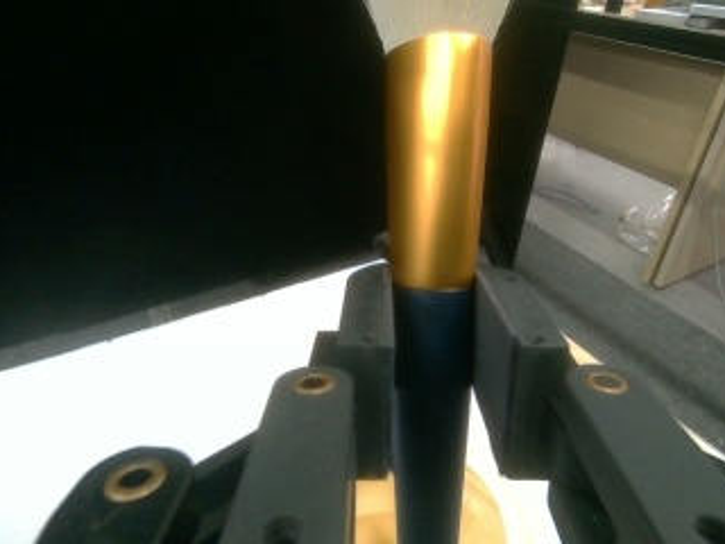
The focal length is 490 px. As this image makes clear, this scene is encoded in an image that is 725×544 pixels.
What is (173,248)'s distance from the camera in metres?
0.498

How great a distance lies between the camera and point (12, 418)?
33.2cm

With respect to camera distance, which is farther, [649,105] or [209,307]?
[649,105]

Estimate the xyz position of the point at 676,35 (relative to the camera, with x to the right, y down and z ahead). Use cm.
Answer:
(60.2, -45.4, 91.0)

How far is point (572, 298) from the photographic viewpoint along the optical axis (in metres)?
1.547

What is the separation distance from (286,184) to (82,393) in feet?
0.920

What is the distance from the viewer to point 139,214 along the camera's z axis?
470 millimetres

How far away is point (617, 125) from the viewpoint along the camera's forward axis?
1.533 metres

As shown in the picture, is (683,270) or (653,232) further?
(653,232)

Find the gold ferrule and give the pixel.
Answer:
[438,159]

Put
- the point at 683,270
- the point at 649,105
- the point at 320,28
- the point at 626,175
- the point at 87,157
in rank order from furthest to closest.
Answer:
1. the point at 626,175
2. the point at 683,270
3. the point at 649,105
4. the point at 320,28
5. the point at 87,157

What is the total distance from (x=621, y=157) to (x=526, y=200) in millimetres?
531

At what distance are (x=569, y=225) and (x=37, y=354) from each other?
188.7 cm

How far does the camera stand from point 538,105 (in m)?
1.108

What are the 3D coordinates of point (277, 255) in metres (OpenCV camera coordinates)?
(-0.095, -0.019, 0.561)

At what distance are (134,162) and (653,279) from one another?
161.6 centimetres

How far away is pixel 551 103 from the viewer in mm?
1134

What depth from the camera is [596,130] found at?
160.5cm
